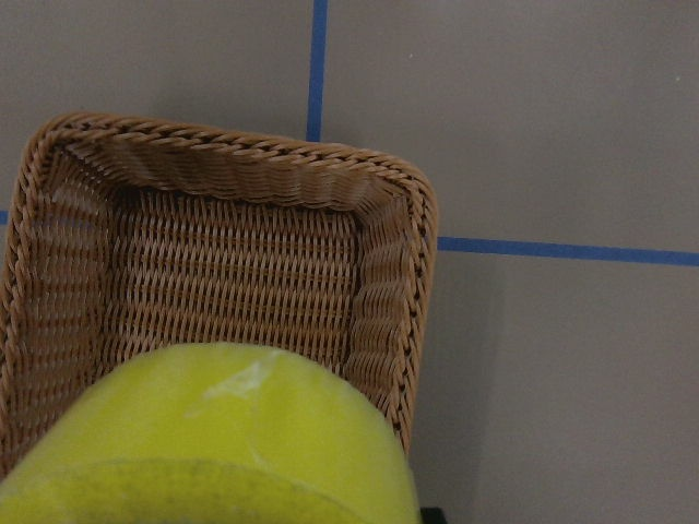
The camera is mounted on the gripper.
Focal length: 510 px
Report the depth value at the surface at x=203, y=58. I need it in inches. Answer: 14.2 inches from the camera.
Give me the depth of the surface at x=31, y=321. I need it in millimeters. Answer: Approximately 301 millimeters.
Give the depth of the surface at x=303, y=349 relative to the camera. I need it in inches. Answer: Close to 14.2 inches.
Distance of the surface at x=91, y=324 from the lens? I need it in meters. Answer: Maybe 0.344 meters.
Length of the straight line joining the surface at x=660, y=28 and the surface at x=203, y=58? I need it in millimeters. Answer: roughly 336 millimeters
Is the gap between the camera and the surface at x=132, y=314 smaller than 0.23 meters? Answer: no
